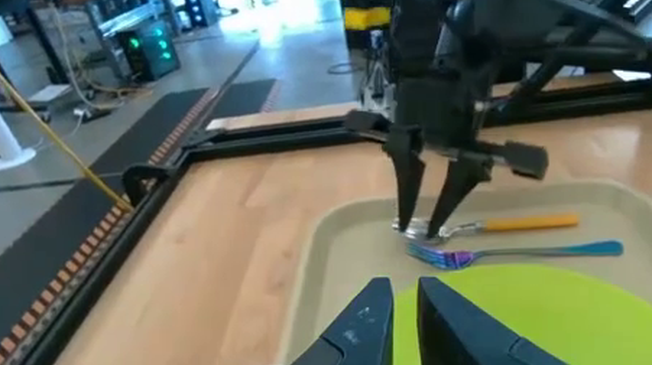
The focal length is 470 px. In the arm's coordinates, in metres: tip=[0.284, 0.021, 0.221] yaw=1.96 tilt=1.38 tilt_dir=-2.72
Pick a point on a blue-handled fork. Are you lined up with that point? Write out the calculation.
Blue-handled fork: pixel (529, 254)
Where the gripper would land if lowered straight down: below the picture
Gap right in the picture ≈ 0.126 m
Gap up in the picture ≈ 0.301 m
Picture right, in the arm's axes = (cos(yaw), sin(yaw)) = (cos(1.96), sin(1.96)) = (-0.379, 0.925)
Picture up, in the arm's axes = (-sin(yaw), cos(yaw)) = (-0.925, -0.379)
Move = gap right × picture right + gap up × picture up = 0.126 × (-0.379, 0.925) + 0.301 × (-0.925, -0.379) = (-0.326, 0.002) m
New position = tip + move = (0.284, 0.021) + (-0.326, 0.002) = (-0.042, 0.023) m
Length of the move = √((-0.326)² + 0.002²) = 0.326 m
Lined up (within 0.02 m)? 0.326 ≥ 0.02, so no
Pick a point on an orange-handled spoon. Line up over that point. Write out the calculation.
Orange-handled spoon: pixel (529, 221)
Where the gripper would land if lowered straight down: below the picture
Gap right in the picture ≈ 0.139 m
Gap up in the picture ≈ 0.347 m
Picture right, in the arm's axes = (cos(yaw), sin(yaw)) = (cos(1.96), sin(1.96)) = (-0.379, 0.925)
Picture up, in the arm's axes = (-sin(yaw), cos(yaw)) = (-0.925, -0.379)
Move = gap right × picture right + gap up × picture up = 0.139 × (-0.379, 0.925) + 0.347 × (-0.925, -0.379) = (-0.374, -0.003) m
New position = tip + move = (0.284, 0.021) + (-0.374, -0.003) = (-0.090, 0.018) m
Length of the move = √((-0.374)² + (-0.003)²) = 0.374 m
Lined up before the move (within 0.02 m)? 0.374 ≥ 0.02, so no
